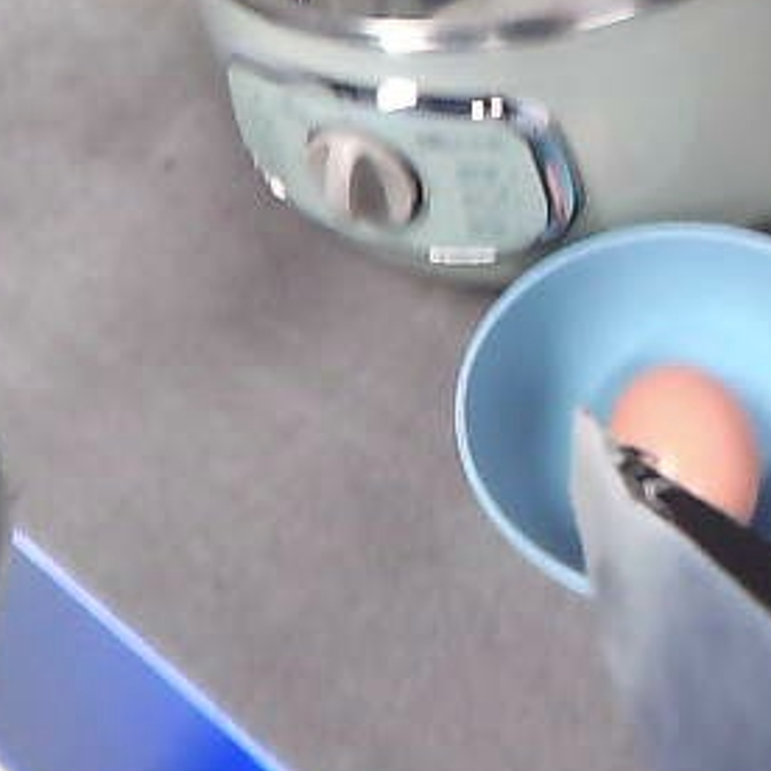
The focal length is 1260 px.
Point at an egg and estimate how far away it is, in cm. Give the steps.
Position in the image: (685, 439)
Edge pixels: (629, 385), (762, 473)
Apparent size = √((762 - 629)² + (473 - 385)²) = 159 px
Real size ≈ 4.3 cm
Distance = focal length · real size / apparent size = 1260 · 4.3 / 159 = 34.1 cm
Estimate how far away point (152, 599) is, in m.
0.41
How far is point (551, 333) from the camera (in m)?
0.39
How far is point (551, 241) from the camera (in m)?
0.39
